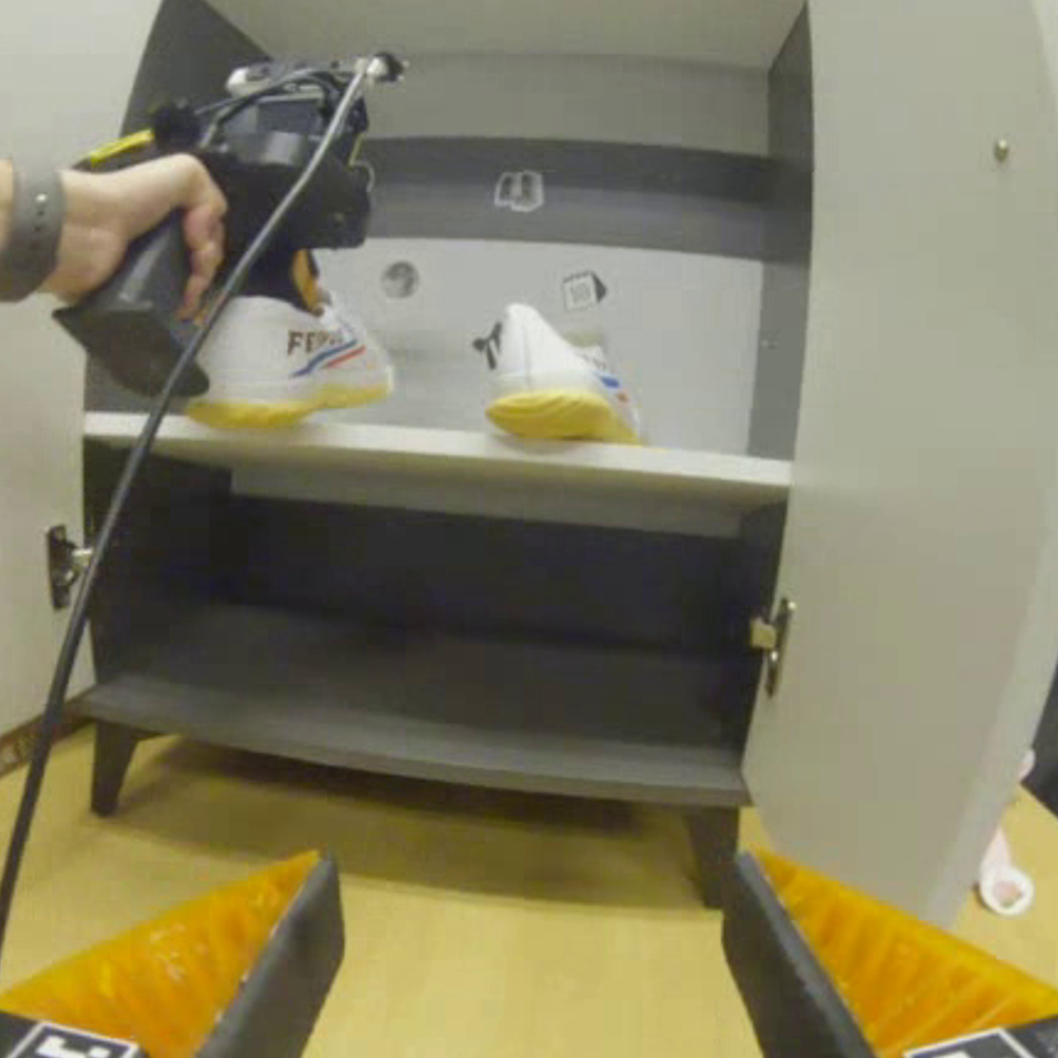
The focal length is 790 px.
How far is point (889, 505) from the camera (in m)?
0.295
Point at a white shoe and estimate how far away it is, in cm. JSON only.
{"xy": [298, 365], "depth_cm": 38.5}
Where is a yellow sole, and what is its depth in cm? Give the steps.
Location: (540, 414)
Edge pixels: (488, 411), (620, 419)
Apparent span = √((620 - 488)² + (419 - 411)²) = 132 px
Physical span ≈ 7.2 cm
Depth = focal length × physical span / apparent span = 790 × 7.2 / 132 = 43.1 cm
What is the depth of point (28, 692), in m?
0.427
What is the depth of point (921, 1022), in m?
0.080
